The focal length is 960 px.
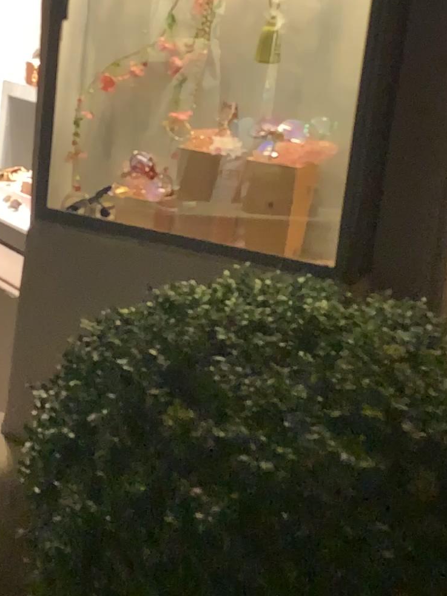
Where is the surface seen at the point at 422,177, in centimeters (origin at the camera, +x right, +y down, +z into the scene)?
(40, -24, 191)

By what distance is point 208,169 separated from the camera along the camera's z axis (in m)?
2.06

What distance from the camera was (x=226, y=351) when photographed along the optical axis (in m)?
1.39

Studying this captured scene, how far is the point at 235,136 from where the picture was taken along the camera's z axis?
6.69 ft

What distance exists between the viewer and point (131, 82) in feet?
6.98

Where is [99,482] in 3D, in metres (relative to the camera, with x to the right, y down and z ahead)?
(-0.16, 0.24, 1.30)

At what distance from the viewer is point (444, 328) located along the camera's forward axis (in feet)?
6.40

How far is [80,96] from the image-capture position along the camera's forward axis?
216cm

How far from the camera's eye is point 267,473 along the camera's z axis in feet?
4.04

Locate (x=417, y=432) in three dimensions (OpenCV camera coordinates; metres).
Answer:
(0.26, 0.18, 1.33)

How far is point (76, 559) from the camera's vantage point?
1.30 metres

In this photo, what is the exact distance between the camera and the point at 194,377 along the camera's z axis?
1.34 metres
